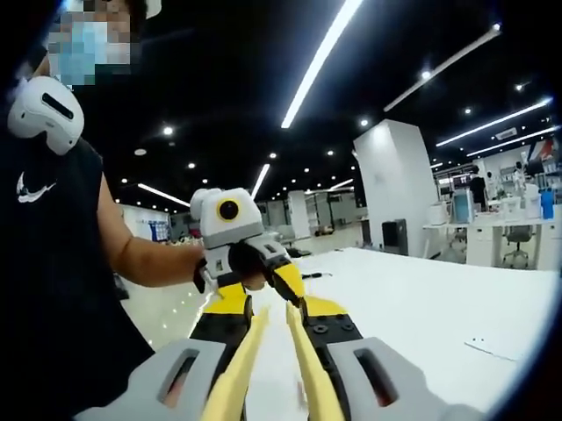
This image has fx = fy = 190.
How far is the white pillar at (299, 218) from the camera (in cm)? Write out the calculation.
True size: about 147.9 cm
Opposite edges: (295, 191), (302, 236)
Size in the image = sqrt((302 - 295)^2 + (236 - 191)^2) = 46 px
Depth = focal length * true size / size in the image = 190 * 147.9 / 46 = 610.9 cm
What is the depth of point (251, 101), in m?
2.177
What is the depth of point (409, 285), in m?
0.695
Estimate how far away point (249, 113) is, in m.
2.449
